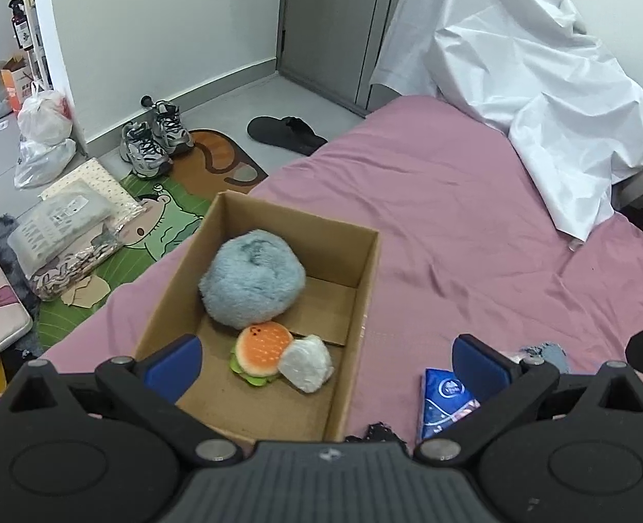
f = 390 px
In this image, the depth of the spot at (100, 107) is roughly one hundred five centimetres.
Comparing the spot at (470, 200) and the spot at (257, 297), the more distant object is the spot at (470, 200).
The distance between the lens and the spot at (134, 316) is thirty-five centimetres.
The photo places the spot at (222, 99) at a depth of one hundred forty-one centimetres.
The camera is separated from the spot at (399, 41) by seventy-four centimetres.
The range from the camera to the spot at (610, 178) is fifty-nine centimetres.
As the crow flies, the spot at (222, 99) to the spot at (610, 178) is one hundred thirty-six centimetres.
